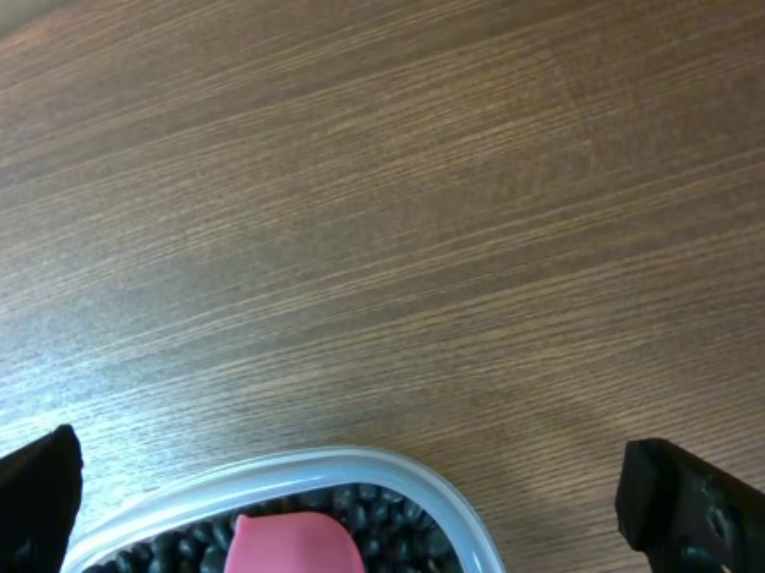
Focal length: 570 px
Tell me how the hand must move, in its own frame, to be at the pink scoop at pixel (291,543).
Left 2.2 centimeters, down 9.1 centimeters, forward 5.7 centimeters
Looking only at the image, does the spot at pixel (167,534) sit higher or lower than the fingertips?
Lower
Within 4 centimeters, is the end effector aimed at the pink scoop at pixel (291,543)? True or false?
False
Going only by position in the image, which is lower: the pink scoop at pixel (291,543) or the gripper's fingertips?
The pink scoop at pixel (291,543)
